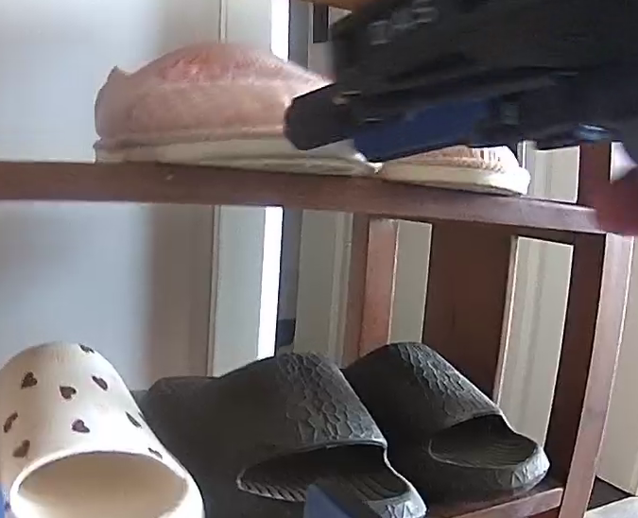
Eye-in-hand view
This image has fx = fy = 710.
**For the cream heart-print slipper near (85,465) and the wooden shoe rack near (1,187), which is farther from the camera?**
cream heart-print slipper

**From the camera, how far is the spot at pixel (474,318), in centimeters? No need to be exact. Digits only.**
54

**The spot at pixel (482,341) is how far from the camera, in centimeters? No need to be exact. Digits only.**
54

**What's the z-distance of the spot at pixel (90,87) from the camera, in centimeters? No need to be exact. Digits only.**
63

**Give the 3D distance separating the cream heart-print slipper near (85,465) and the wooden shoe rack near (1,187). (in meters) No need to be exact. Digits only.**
0.14

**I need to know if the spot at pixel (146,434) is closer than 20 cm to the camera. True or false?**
false

